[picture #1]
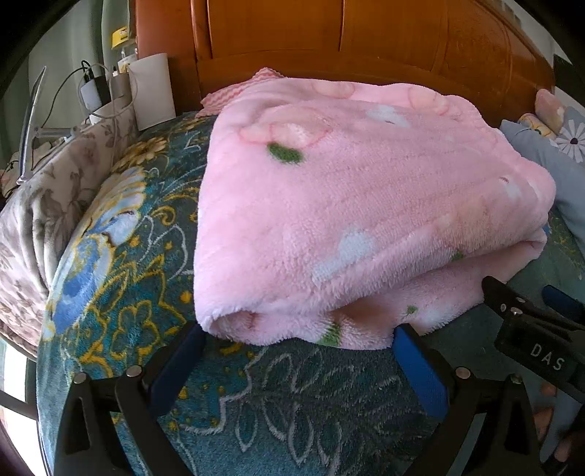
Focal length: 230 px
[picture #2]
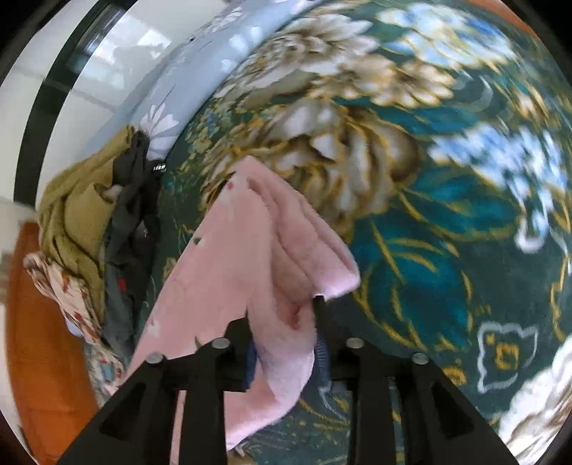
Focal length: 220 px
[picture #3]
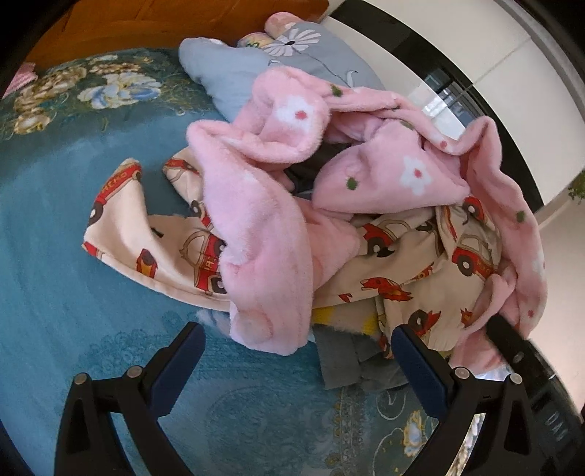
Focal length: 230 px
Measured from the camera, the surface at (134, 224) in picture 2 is 268 millimeters away.
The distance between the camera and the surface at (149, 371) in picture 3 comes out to 62 millimeters.
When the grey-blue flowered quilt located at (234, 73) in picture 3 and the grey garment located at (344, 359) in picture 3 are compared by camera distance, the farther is the grey-blue flowered quilt.
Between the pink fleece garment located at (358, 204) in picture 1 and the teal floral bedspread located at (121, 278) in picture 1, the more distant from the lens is the teal floral bedspread.
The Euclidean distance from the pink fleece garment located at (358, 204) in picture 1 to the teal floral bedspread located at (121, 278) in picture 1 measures 155 millimeters.
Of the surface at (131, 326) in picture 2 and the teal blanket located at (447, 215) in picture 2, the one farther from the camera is the surface at (131, 326) in picture 2.
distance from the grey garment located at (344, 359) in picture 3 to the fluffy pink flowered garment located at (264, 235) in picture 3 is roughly 183 millimeters
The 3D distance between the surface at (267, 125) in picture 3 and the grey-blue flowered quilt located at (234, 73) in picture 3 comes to 347 millimeters.
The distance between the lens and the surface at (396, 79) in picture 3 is 1053 millimeters.
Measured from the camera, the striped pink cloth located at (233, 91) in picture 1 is 310 millimeters away.
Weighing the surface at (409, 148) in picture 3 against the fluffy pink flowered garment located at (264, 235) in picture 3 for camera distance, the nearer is the fluffy pink flowered garment located at (264, 235) in picture 3.
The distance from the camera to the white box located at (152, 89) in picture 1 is 261 millimeters.
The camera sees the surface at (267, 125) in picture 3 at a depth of 205 millimeters.
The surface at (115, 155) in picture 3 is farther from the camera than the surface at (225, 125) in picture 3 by 36 millimeters.
